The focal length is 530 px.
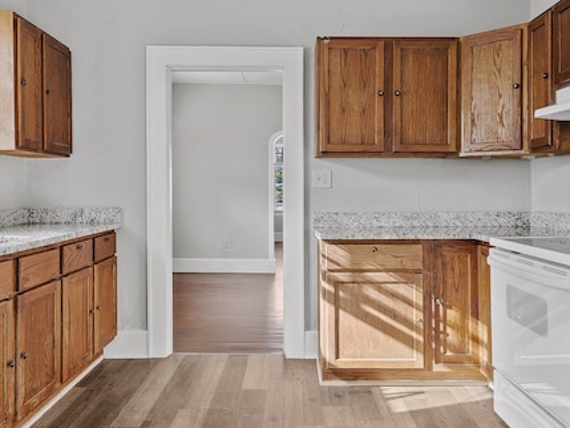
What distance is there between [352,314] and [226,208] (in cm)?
416

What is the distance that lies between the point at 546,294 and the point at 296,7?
7.81 feet

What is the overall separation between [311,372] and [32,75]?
235cm

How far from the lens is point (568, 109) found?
224 cm

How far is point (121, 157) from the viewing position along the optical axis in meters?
3.51

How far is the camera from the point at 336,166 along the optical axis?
349 cm

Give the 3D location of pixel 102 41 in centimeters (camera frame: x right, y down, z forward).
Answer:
(-120, -114, 348)

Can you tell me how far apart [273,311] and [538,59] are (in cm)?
299

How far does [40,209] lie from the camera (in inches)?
138

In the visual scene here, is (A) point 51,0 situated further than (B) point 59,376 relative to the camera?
Yes

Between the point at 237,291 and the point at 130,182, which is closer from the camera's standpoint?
the point at 130,182

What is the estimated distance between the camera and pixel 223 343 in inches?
150

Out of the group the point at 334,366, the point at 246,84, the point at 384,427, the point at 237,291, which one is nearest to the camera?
the point at 384,427

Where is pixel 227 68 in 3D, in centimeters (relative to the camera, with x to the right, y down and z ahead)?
(-38, -96, 345)

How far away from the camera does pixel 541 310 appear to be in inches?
82.7

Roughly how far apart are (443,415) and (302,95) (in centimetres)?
206

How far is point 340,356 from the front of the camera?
300 centimetres

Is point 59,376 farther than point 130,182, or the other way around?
point 130,182

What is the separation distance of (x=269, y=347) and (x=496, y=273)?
1.77 metres

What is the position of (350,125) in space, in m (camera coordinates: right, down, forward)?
(0.39, -0.53, 3.16)

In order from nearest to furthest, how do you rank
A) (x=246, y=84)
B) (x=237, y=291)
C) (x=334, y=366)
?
(x=334, y=366), (x=237, y=291), (x=246, y=84)

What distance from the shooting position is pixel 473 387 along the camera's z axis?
301 centimetres

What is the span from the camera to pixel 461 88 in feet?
10.3
